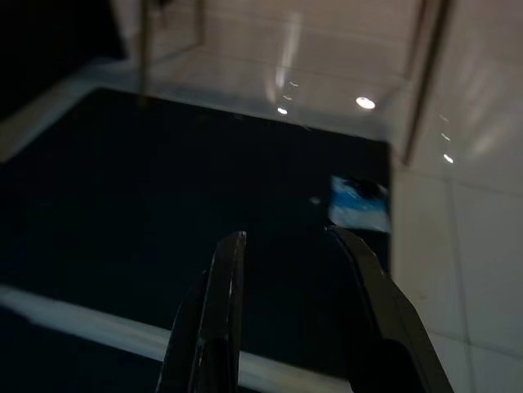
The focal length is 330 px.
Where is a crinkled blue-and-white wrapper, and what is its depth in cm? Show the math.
Position in the image: (359, 205)
Opposite edges: (330, 201), (389, 208)
Size in pixels = √((389 − 330)² + (208 − 201)²) = 59 px
Physical size ≈ 17.4 cm
Distance from the camera = focal length × physical size / size in pixels = 330 × 17.4 / 59 = 97.3 cm
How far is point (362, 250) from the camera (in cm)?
8.9
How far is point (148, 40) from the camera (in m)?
1.108
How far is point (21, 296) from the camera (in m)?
0.783
